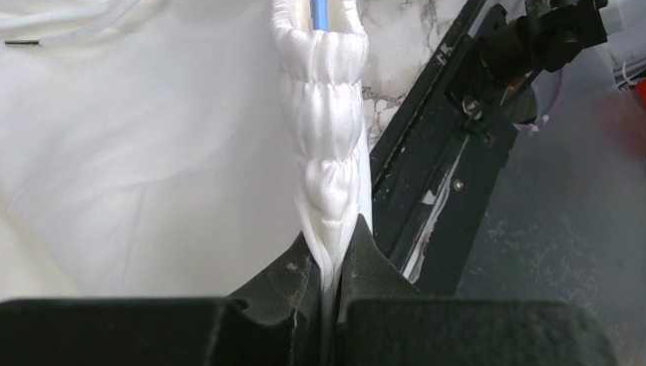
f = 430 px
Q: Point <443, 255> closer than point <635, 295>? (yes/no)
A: Yes.
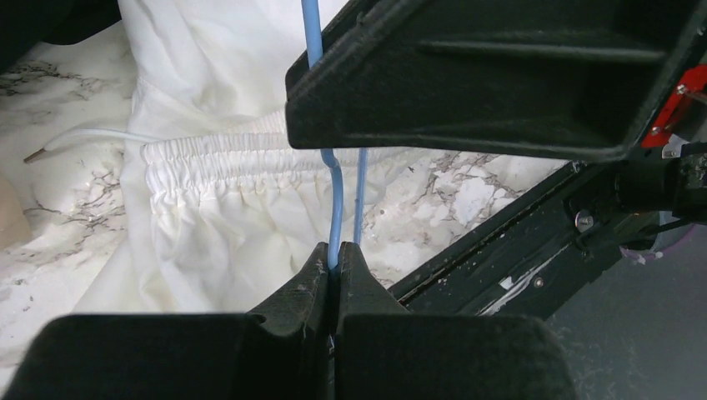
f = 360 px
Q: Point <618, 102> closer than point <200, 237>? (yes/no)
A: Yes.
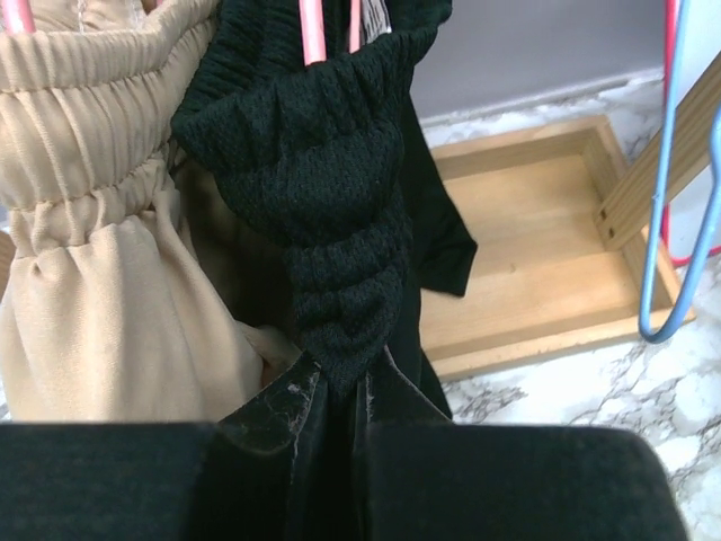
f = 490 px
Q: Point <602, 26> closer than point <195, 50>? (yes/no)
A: No.
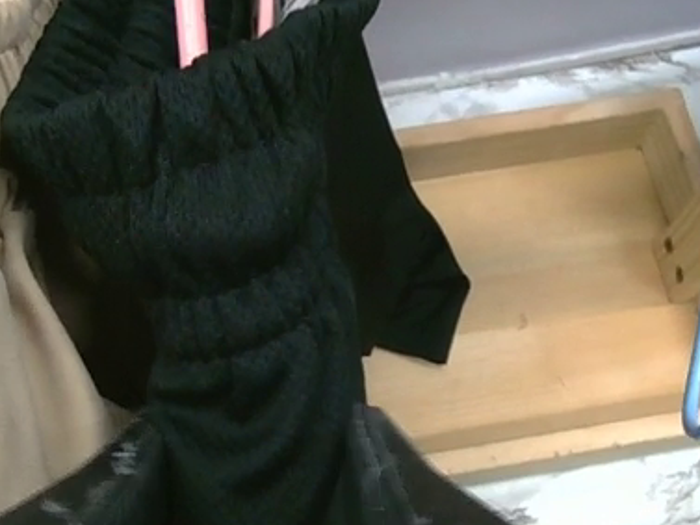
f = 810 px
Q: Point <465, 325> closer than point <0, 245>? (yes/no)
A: No.
